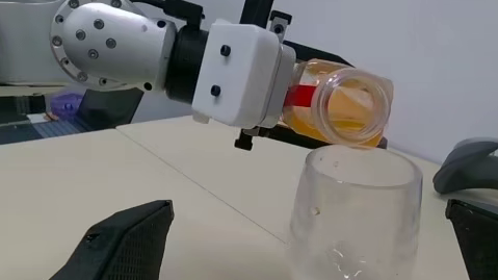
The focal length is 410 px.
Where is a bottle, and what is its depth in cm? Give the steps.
Location: (341, 108)
Edge pixels: (288, 92), (388, 117)
Apparent size = √((388 − 288)² + (117 − 92)²) = 103 px
Physical size ≈ 5.3 cm
Depth = focal length × physical size / apparent size = 410 × 5.3 / 103 = 21.1 cm
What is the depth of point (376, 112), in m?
0.207
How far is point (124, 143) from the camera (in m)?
0.671
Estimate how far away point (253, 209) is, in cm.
50.7
